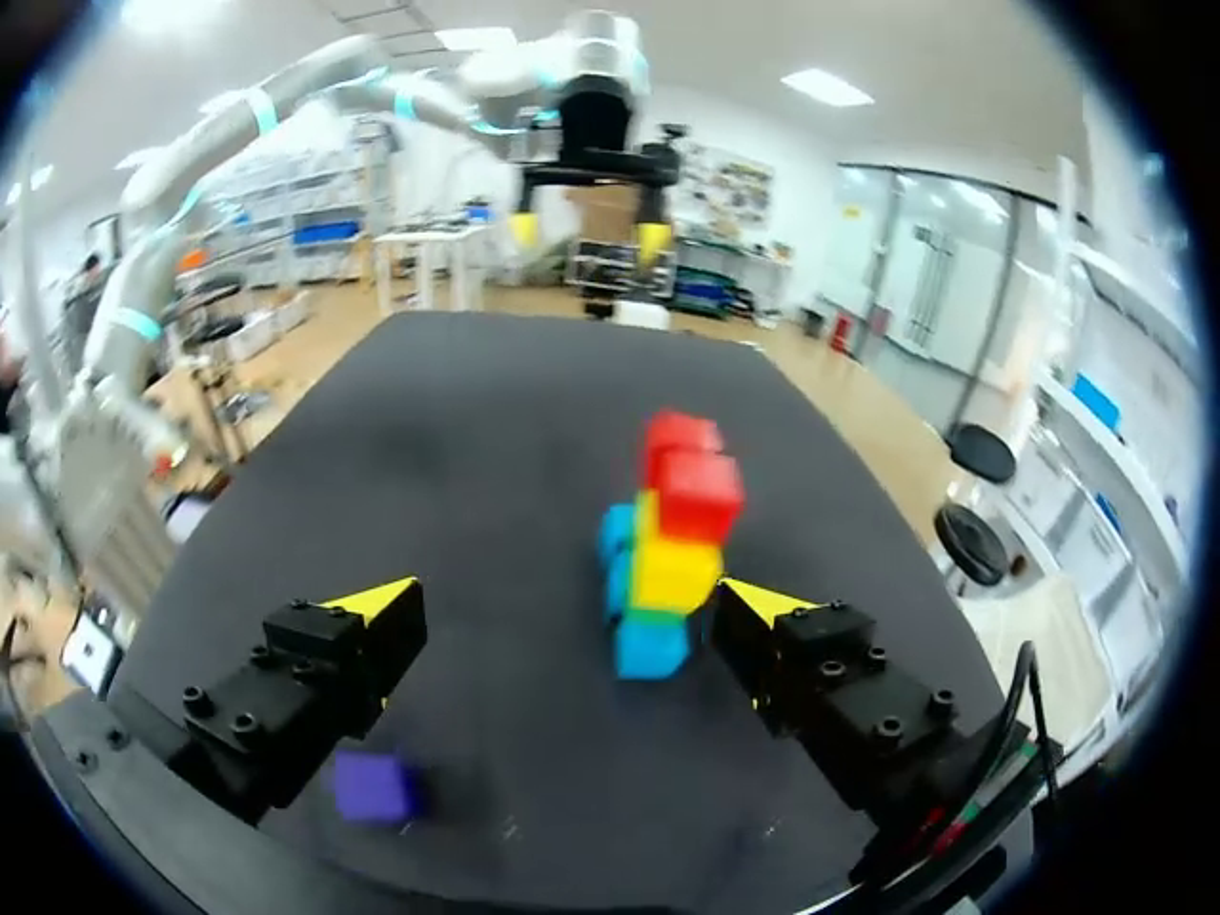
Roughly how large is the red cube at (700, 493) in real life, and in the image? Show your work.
True span ≈ 3.7 cm
Endpoints: (695, 539), (705, 452)
Span in pixels = √((705 − 695)² + (539 − 452)²) = 88 px
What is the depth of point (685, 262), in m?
3.86
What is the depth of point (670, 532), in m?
0.16
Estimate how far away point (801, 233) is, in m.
3.74
